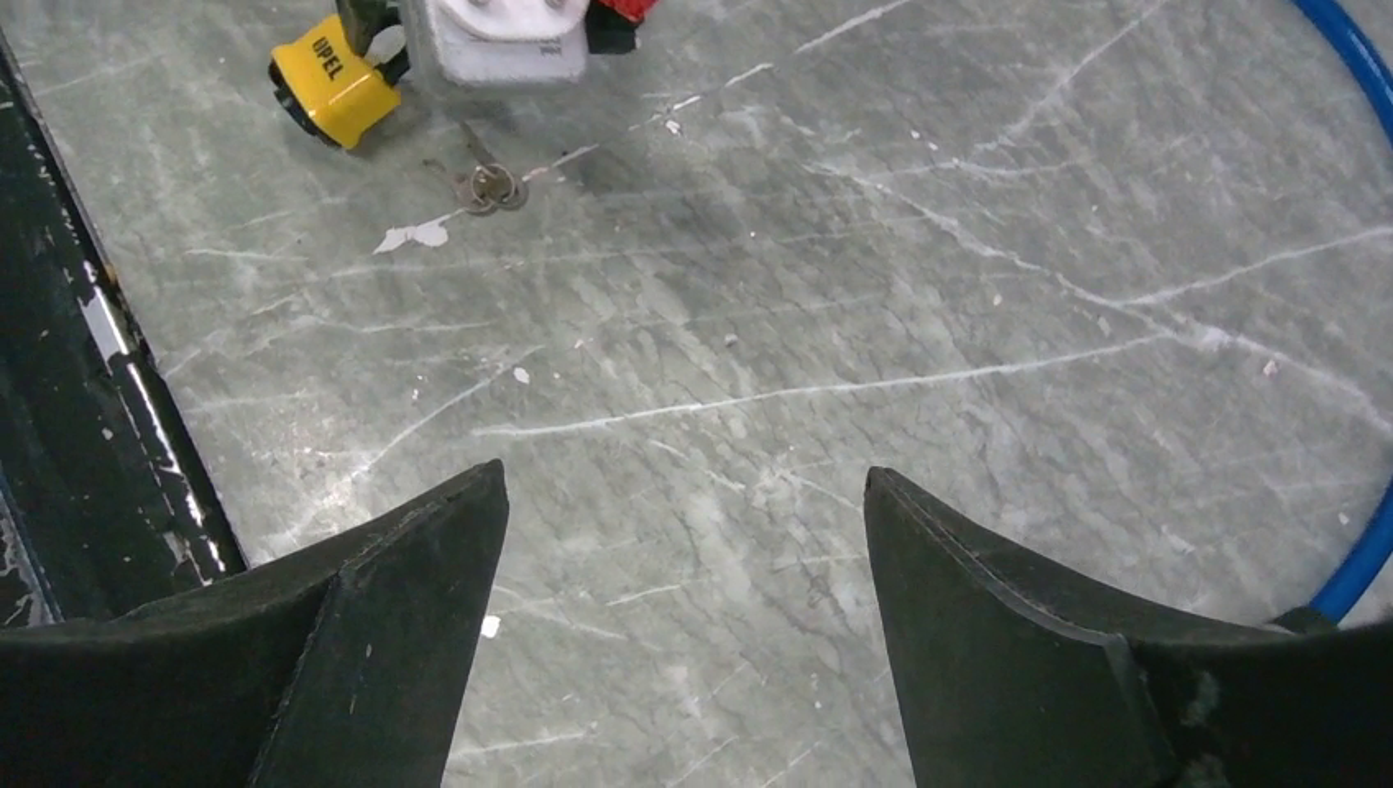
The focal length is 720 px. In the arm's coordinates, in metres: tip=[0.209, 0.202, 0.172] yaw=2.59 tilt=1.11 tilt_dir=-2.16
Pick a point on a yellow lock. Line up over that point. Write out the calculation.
Yellow lock: pixel (335, 91)
Spot straight below the gripper: (671, 525)
Error right in the image ~ -0.148 m
Error up in the image ~ 0.184 m
Image right, in the arm's axes = (cos(yaw), sin(yaw)) = (cos(2.59), sin(2.59)) = (-0.852, 0.524)
Image up, in the arm's axes = (-sin(yaw), cos(yaw)) = (-0.524, -0.852)
Move = error right * image right + error up * image up = -0.148 * (-0.852, 0.524) + 0.184 * (-0.524, -0.852) = (0.030, -0.234) m
Goal = tip + move = (0.209, 0.202) + (0.030, -0.234) = (0.239, -0.032) m
Distance to move = sqrt(0.030**2 + (-0.234)**2) = 0.236 m
Lined up already (within 0.02 m)? 0.236 >= 0.02, so no
